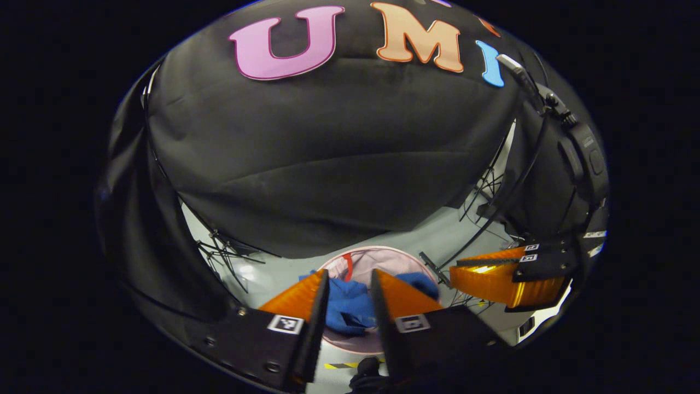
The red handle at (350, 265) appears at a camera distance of 18.3 in.
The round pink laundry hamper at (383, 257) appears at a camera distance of 18.7 in.
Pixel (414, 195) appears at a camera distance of 26.9 in.
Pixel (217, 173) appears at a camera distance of 16.3 in.
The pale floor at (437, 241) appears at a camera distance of 38.3 in.
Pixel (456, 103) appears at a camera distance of 15.9 in.
